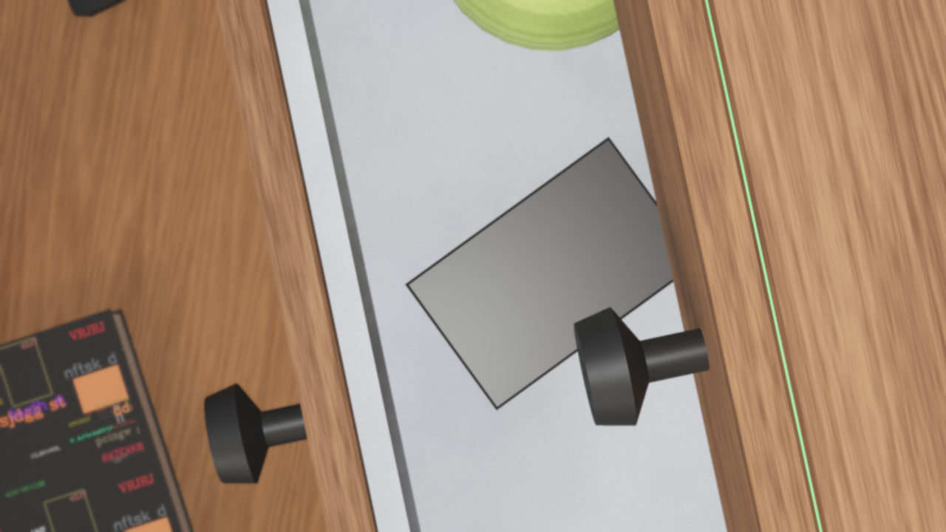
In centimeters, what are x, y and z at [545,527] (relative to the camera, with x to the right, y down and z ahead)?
(2.1, 7.5, 54.6)

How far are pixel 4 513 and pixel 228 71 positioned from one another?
20.6 cm

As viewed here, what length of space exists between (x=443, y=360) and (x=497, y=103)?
7.6 cm

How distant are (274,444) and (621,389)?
0.127m

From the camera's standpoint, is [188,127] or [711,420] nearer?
[711,420]

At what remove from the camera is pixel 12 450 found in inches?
30.40

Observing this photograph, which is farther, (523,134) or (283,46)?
(523,134)

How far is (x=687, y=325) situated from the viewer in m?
0.457

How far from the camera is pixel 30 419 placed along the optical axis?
0.772 meters

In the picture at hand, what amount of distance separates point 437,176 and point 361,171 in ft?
0.073

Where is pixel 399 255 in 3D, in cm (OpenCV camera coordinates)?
(-2.1, -0.3, 54.8)

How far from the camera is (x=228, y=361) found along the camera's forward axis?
0.799 m

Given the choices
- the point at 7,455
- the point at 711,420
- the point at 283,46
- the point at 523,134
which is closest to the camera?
the point at 711,420

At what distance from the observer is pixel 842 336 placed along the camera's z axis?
1.280 feet

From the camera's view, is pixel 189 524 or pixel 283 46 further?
pixel 189 524

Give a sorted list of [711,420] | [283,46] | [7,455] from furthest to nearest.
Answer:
[7,455] > [283,46] > [711,420]

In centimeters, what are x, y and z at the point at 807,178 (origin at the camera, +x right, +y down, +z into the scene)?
(6.9, -1.8, 39.1)

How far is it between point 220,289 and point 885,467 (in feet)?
1.489

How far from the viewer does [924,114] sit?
0.391 meters

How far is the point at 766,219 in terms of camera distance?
1.282 feet

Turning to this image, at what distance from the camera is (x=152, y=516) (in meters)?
0.771

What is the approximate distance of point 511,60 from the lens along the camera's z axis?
1.804ft

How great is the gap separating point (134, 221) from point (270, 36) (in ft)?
1.091
